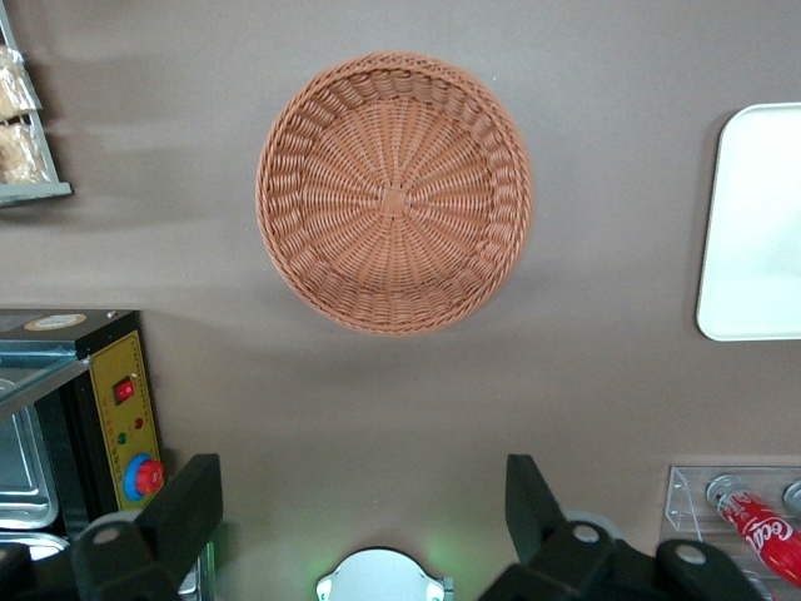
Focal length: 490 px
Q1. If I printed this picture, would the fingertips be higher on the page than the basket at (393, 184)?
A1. Nope

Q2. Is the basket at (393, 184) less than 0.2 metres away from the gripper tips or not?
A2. Nope

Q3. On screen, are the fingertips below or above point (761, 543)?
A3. Above

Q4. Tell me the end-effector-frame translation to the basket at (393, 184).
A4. 0.003 metres right / 0.124 metres up / 0.412 metres forward

